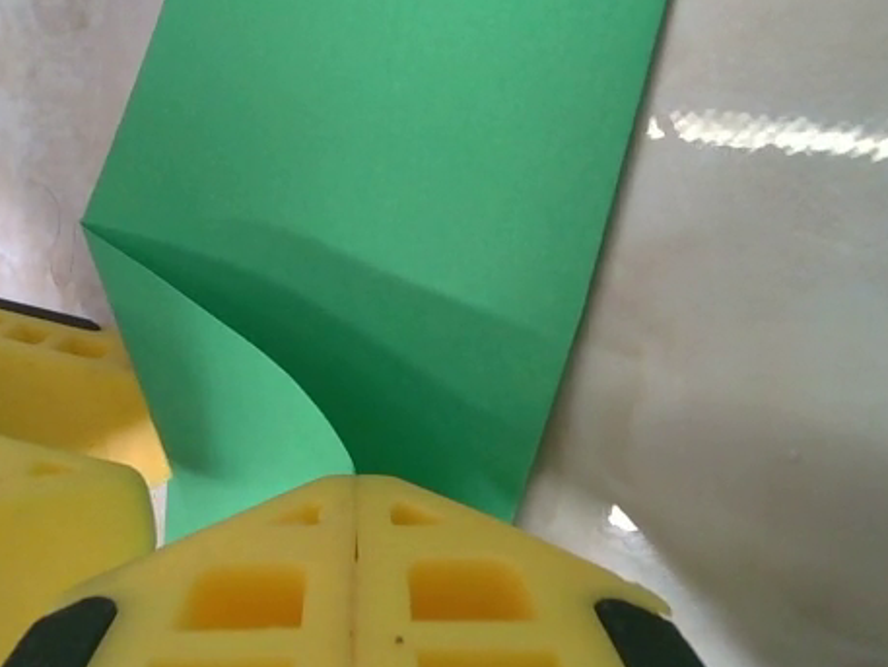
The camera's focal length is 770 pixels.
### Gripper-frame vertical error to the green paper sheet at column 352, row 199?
Up: 0.9 inches

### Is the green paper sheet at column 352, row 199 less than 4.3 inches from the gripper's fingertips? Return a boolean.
True

